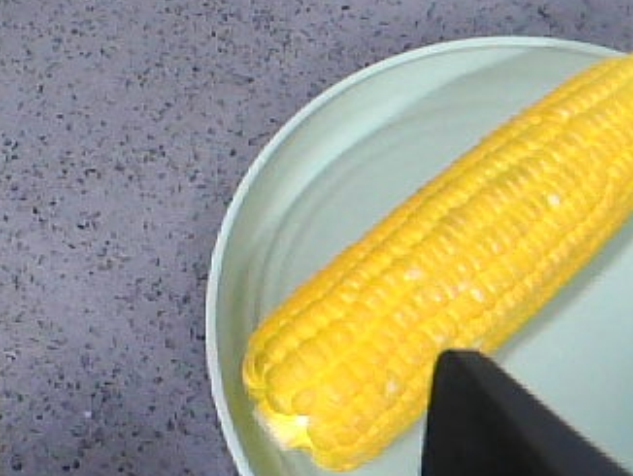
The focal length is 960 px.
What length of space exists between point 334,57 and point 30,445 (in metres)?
0.17

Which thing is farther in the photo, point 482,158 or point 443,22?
point 443,22

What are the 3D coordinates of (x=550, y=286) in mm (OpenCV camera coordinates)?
(64, 13, 276)

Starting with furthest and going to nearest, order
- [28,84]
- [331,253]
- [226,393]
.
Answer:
1. [28,84]
2. [331,253]
3. [226,393]

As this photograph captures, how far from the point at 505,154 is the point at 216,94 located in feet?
0.36

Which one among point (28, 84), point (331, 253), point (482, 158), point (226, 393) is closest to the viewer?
point (226, 393)

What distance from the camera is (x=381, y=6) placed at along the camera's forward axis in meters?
0.36

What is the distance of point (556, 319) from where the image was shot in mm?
309

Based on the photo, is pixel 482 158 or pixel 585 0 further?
pixel 585 0

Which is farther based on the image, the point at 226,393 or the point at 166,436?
the point at 166,436

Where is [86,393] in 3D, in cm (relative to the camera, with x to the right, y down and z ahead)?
(-7.0, 4.8, 29.4)

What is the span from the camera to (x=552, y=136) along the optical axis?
0.929 ft

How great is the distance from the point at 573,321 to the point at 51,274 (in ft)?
0.54

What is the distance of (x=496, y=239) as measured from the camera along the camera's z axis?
26.8cm

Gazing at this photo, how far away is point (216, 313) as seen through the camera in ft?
0.87

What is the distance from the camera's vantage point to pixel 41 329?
0.987 ft

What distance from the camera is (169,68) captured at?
13.51 inches

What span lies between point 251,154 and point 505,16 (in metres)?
0.11

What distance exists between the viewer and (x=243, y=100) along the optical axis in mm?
340

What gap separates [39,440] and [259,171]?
0.343ft

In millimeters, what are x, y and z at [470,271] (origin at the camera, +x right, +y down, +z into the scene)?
(41, 9, 264)

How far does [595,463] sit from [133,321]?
0.735ft

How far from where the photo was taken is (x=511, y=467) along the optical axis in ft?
0.32
